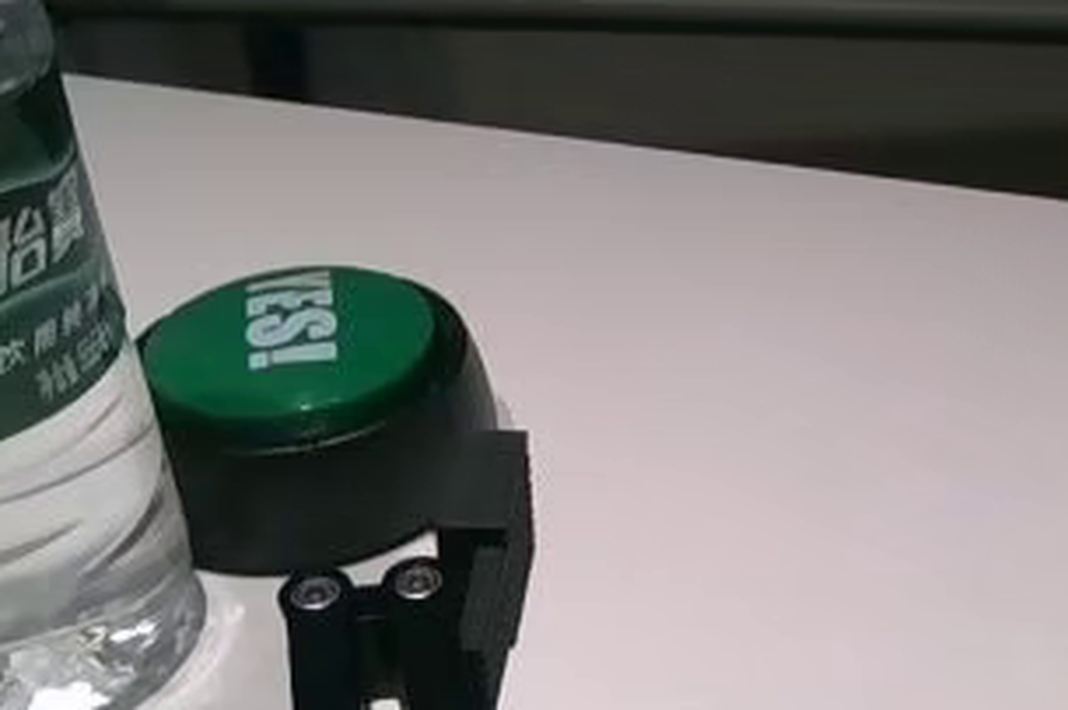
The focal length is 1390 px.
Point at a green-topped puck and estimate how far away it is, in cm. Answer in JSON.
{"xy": [320, 393], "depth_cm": 26.7}
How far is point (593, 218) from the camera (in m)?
0.416
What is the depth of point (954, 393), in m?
0.341
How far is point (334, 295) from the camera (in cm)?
29.1
